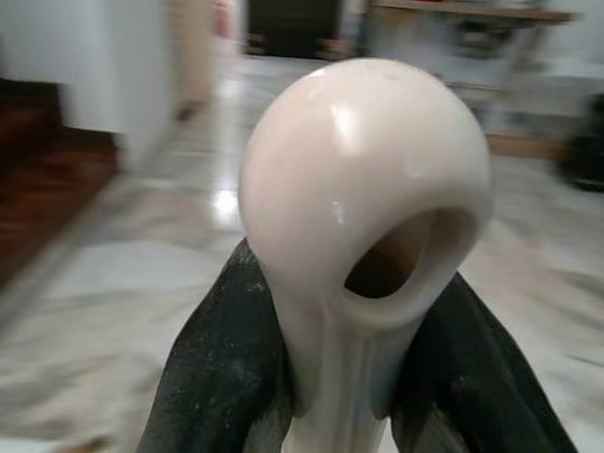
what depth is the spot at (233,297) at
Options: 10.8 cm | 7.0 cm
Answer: 7.0 cm
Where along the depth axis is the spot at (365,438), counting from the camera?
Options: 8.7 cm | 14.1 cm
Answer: 8.7 cm
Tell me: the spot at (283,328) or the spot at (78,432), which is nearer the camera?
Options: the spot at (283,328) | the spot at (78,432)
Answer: the spot at (283,328)
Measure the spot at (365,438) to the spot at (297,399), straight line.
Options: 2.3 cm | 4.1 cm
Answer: 2.3 cm
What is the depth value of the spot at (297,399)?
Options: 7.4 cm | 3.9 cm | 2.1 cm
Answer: 7.4 cm
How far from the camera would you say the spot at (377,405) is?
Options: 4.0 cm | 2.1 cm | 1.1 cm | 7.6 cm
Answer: 7.6 cm
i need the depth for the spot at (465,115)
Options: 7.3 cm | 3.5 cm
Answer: 7.3 cm
